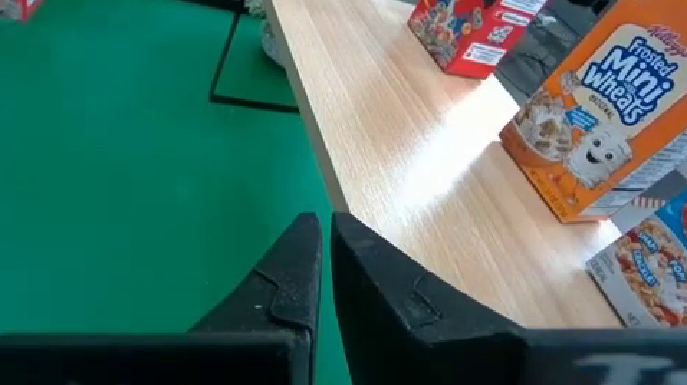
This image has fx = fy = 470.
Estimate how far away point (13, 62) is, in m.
0.40
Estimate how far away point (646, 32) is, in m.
0.23
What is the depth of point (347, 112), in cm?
26.8
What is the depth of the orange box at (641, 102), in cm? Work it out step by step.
Actual size ≈ 8.1 cm
Edge pixels: (589, 33), (683, 158)
Size in pixels = sqrt((683 - 589)^2 + (158 - 33)^2) = 156 px
Distance = focal length * actual size / size in pixels = 470 * 8.1 / 156 = 24.4 cm
